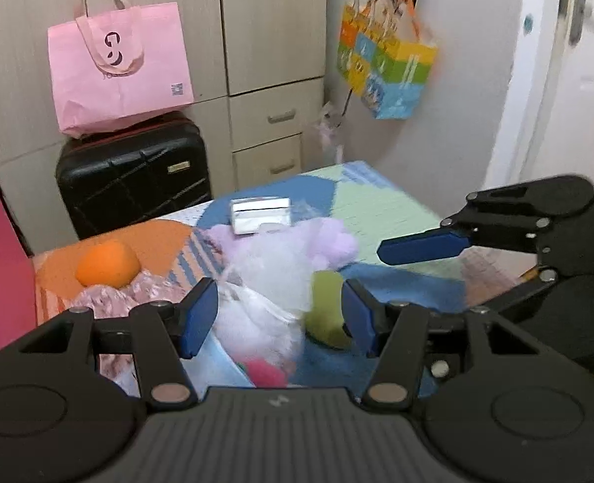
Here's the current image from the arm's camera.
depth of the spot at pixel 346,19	0.804 m
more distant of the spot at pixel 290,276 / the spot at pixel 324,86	the spot at pixel 324,86
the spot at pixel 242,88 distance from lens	1.003 m
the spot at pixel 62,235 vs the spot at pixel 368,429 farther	the spot at pixel 62,235
